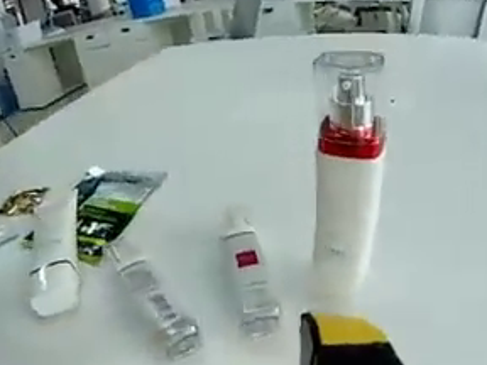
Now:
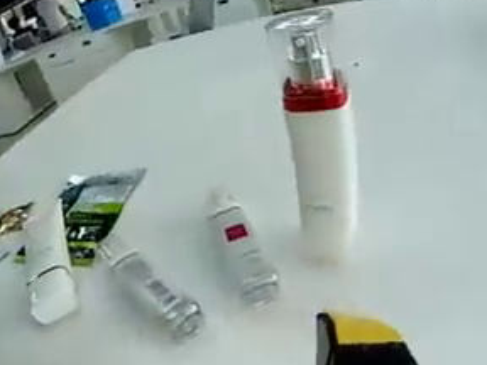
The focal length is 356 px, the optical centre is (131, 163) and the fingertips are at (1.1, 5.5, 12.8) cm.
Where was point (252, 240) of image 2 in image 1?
[261, 269]
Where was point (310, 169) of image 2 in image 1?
[331, 211]
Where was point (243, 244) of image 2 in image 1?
[252, 272]
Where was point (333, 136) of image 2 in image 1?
[361, 184]
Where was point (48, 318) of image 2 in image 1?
[47, 311]
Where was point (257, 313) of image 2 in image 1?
[255, 344]
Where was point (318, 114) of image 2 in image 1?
[351, 161]
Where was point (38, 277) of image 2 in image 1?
[42, 269]
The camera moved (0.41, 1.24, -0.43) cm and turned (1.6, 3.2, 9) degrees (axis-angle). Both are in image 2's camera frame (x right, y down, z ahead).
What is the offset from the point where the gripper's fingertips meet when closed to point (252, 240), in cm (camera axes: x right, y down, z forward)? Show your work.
In image 1: (261, 269)
Lens distortion: too large to triangulate
Estimated depth ≈ 23.5 cm
Right of the camera ≈ 8.5 cm
Down from the camera ≈ 5.4 cm
Offset = (right, down, depth) - fingertips = (8.5, 5.4, 23.5) - (1.1, 5.5, 12.8) = (7.4, -0.1, 10.7) cm
Is that point where the fingertips would close? no
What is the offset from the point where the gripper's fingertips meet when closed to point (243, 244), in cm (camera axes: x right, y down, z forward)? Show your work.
In image 1: (252, 272)
Lens distortion: too large to triangulate
Estimated depth ≈ 23.5 cm
Right of the camera ≈ 7.8 cm
Down from the camera ≈ 5.6 cm
Offset = (right, down, depth) - fingertips = (7.8, 5.6, 23.5) - (1.1, 5.5, 12.8) = (6.7, 0.1, 10.7) cm
Is that point where the fingertips would close? no
